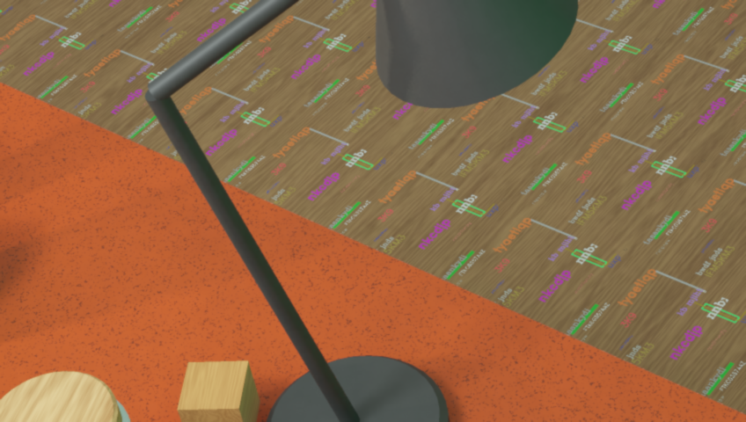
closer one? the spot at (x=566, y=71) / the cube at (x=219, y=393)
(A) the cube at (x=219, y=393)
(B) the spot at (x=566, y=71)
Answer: A
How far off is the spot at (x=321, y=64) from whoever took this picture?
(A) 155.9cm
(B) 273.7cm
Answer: B
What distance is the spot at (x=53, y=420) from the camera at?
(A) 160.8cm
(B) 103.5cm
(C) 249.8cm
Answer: B
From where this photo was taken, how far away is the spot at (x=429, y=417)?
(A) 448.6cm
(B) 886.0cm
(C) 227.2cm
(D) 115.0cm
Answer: D
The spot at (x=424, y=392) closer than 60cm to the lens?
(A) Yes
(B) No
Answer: B
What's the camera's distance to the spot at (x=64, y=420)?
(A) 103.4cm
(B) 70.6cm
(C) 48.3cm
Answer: A
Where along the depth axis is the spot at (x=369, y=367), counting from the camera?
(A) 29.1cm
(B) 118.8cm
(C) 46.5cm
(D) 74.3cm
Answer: B
